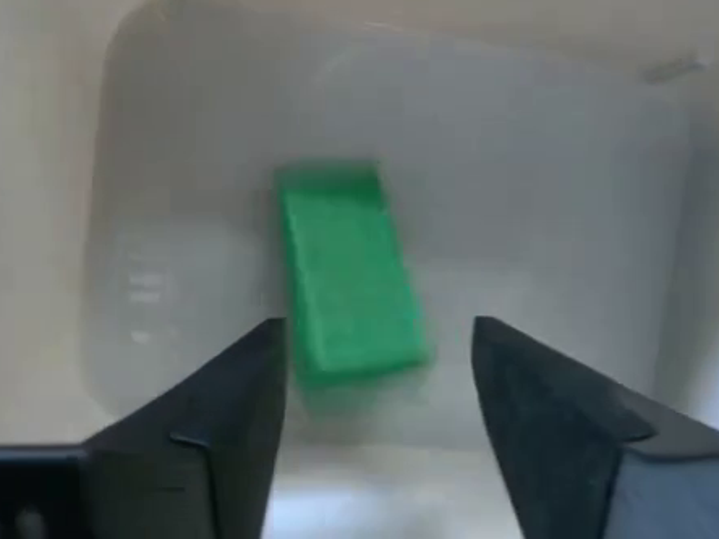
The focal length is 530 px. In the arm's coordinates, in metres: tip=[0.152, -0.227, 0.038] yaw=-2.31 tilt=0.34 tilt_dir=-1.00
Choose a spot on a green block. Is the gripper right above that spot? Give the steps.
Green block: at (355, 322)
Going straight down, the gripper lands at: (365, 316)
Error right in the image ≈ -0.003 m
Error up in the image ≈ -0.001 m
Image right, in the arm's axes = (cos(yaw), sin(yaw)) = (cos(-2.31), sin(-2.31)) = (-0.674, -0.739)
Image up, in the arm's axes = (-sin(yaw), cos(yaw)) = (0.739, -0.674)
Move = error right · image right + error up · image up = -0.003 · (-0.674, -0.739) + (-0.001) · (0.739, -0.674) = (0.001, 0.003) m
Goal = tip + move = (0.152, -0.227) + (0.001, 0.003) = (0.153, -0.224) m
Distance to move = √(0.001² + 0.003²) = 0.003 m
Lined up (within 0.02 m)? 0.003 < 0.02, so yes
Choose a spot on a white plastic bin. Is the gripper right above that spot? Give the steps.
White plastic bin: at (590, 101)
Going straight down, the gripper lands at: (365, 316)
Error right in the image ≈ 0.074 m
Error up in the image ≈ 0.063 m
Image right, in the arm's axes = (cos(yaw), sin(yaw)) = (cos(-2.31), sin(-2.31)) = (-0.674, -0.739)
Image up, in the arm's axes = (-sin(yaw), cos(yaw)) = (0.739, -0.674)
Move = error right · image right + error up · image up = 0.074 · (-0.674, -0.739) + 0.063 · (0.739, -0.674) = (-0.003, -0.097) m
Goal = tip + move = (0.152, -0.227) + (-0.003, -0.097) = (0.149, -0.324) m
Distance to move = √((-0.003)² + (-0.097)²) = 0.097 m
Lined up (within 0.02 m)? 0.097 ≥ 0.02, so no
